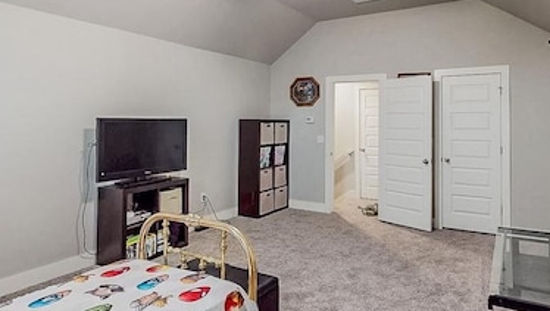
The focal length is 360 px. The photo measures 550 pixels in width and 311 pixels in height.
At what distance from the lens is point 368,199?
6577mm

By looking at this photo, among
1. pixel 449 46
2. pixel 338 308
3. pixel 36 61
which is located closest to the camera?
pixel 338 308

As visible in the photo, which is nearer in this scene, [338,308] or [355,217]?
[338,308]

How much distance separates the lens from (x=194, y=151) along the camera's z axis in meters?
5.02

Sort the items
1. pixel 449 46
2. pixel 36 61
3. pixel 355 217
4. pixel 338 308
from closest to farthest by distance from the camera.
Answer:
pixel 338 308
pixel 36 61
pixel 449 46
pixel 355 217

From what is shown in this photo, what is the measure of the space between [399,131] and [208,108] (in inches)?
104

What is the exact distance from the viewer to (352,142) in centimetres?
680

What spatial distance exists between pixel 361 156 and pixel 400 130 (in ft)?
7.06

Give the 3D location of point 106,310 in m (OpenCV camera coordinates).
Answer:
(-0.69, 0.65, 1.79)

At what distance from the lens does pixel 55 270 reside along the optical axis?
3.81 meters

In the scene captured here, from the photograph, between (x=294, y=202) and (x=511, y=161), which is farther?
(x=294, y=202)

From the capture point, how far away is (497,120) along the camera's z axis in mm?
3959

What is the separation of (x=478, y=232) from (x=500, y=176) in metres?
0.76

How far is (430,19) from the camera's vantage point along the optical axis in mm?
4332

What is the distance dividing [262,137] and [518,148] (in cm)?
339

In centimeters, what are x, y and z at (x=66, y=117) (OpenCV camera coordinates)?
(-189, -39, 374)

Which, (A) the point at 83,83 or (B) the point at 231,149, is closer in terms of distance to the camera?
(A) the point at 83,83

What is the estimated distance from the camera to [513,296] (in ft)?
4.16

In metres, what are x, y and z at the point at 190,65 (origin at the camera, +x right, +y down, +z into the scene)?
(-1.05, -1.19, 4.83)

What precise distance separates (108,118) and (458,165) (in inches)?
157

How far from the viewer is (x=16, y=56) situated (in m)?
3.37

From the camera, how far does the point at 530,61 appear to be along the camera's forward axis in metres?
3.68

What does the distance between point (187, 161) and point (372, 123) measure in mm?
3424
